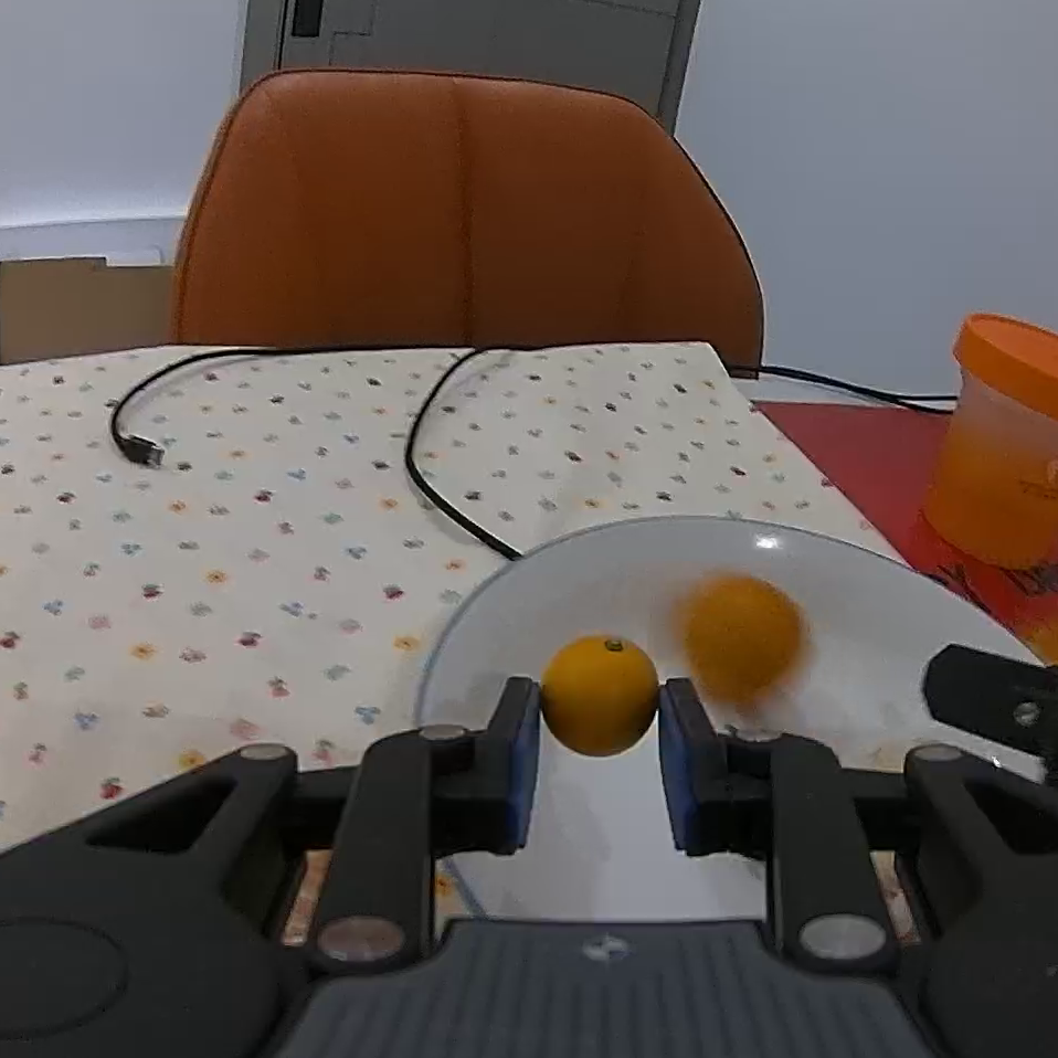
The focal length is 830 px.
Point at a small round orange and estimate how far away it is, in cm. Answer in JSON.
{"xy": [602, 685], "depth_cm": 14.0}
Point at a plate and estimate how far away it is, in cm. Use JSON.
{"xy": [596, 859], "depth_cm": 19.5}
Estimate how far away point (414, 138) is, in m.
0.54
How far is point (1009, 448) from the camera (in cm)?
34.6
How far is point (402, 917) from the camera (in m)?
0.06
